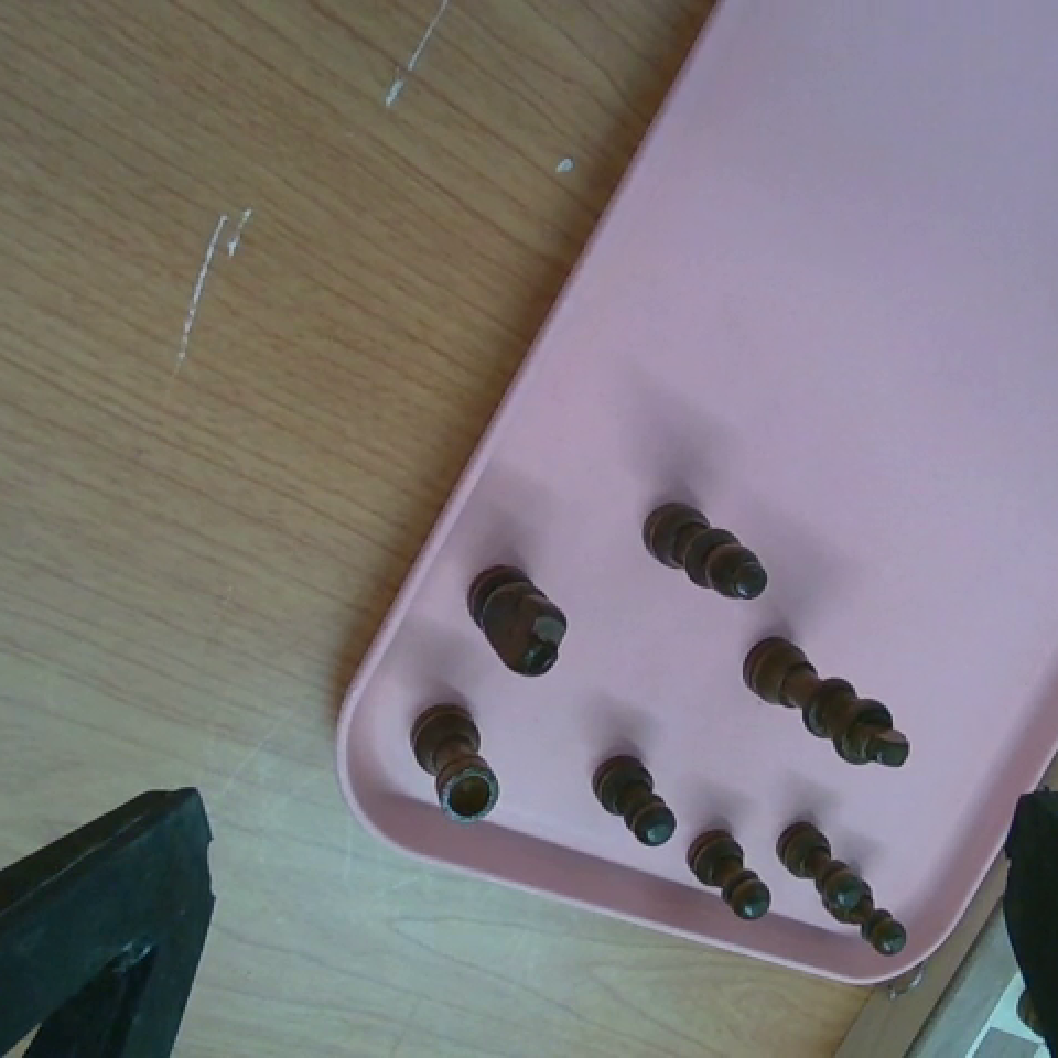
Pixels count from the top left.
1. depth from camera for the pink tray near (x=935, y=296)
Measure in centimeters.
About 24.1 cm from the camera.
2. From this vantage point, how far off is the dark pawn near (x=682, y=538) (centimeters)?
The depth is 21.5 cm.
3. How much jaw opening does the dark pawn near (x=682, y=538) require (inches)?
Around 0.5 in, I'd say.
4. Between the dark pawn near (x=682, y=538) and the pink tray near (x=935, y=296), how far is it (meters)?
It comes to 0.103 m.
